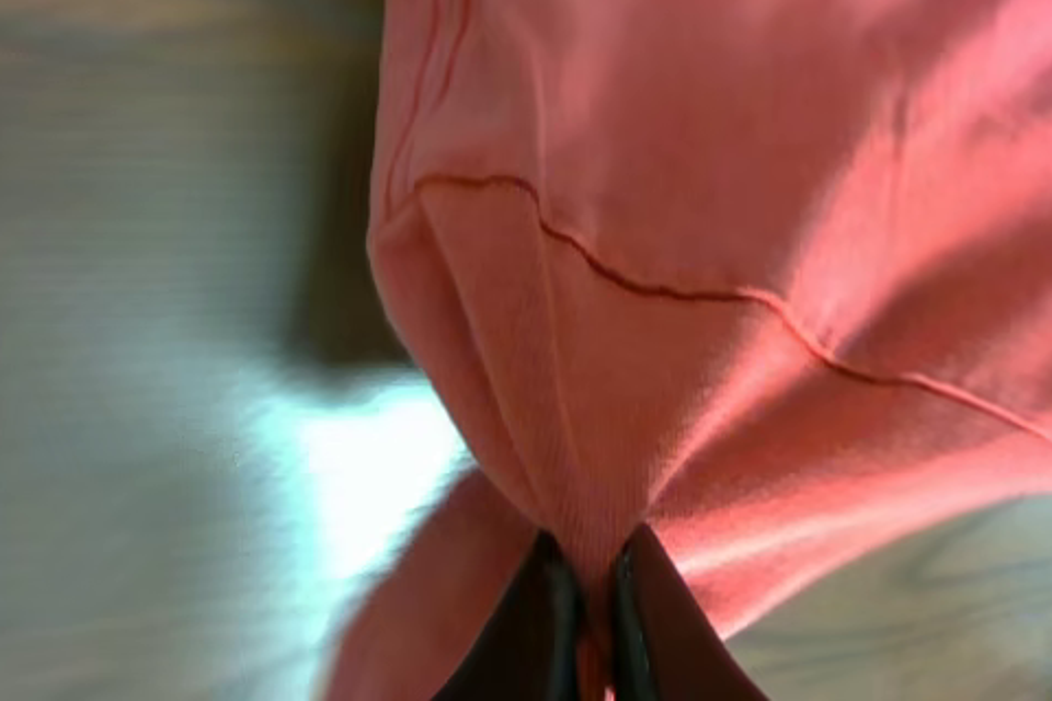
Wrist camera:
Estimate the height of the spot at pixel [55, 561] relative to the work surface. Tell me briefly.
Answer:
Relative to the work surface, the height of the spot at pixel [55, 561] is 0.0 centimeters.
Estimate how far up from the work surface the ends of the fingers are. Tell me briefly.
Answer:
To bring its tips level with the work surface, the hand must descend 13.3 centimeters.
